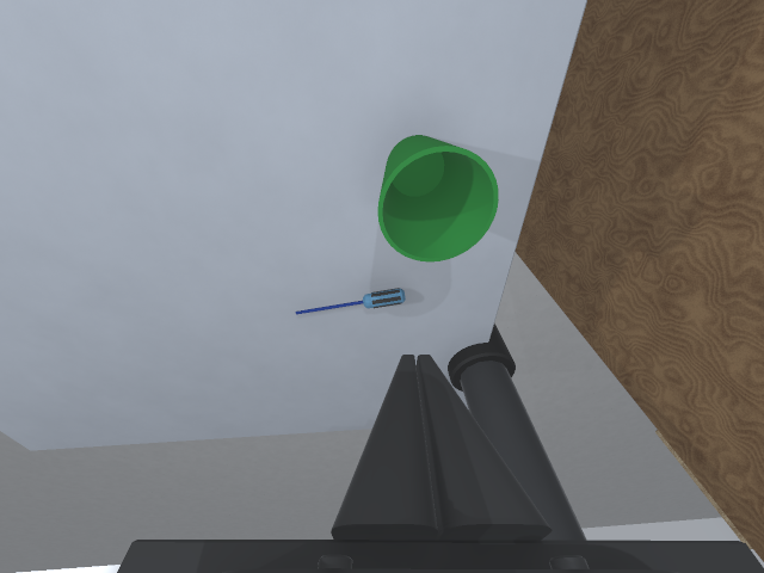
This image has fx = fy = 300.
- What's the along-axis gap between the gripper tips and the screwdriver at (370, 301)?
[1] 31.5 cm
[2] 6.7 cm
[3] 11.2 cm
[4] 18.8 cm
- 4
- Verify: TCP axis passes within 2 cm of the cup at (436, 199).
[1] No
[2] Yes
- 1
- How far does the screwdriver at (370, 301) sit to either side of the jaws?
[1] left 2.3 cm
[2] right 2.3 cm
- 1
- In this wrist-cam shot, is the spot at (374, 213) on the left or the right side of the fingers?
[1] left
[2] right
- 1
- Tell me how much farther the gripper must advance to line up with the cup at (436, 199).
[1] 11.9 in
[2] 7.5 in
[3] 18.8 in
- 2
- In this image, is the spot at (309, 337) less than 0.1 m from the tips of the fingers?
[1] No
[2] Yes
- 1
